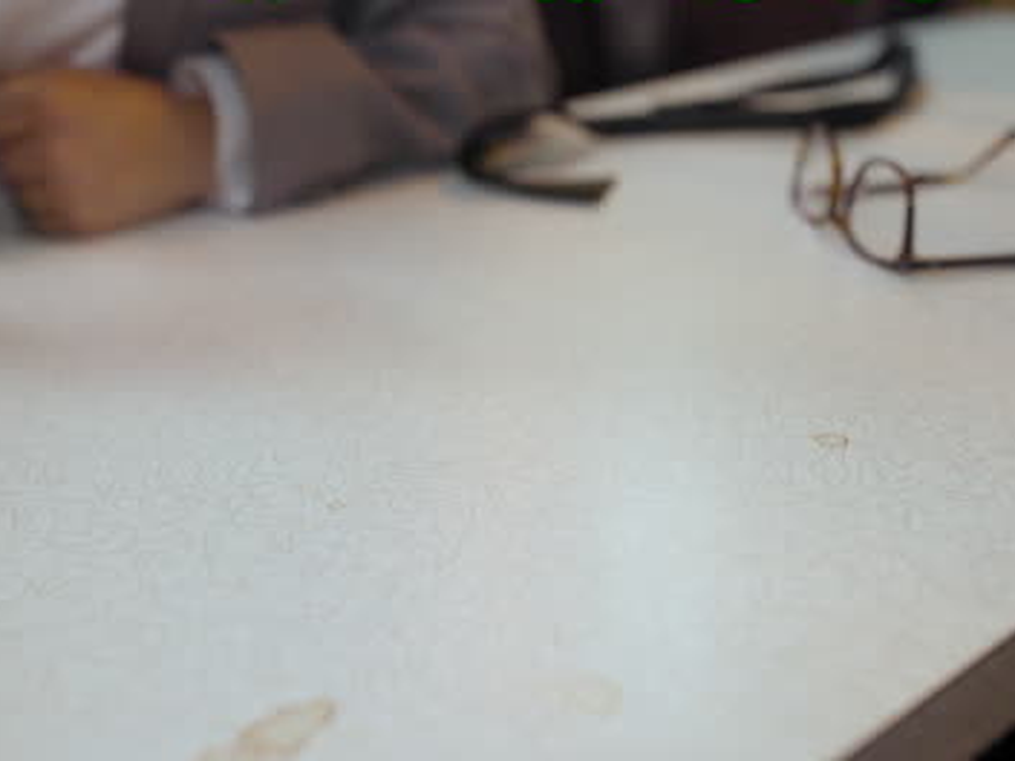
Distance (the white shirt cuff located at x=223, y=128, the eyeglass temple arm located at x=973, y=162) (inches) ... 14
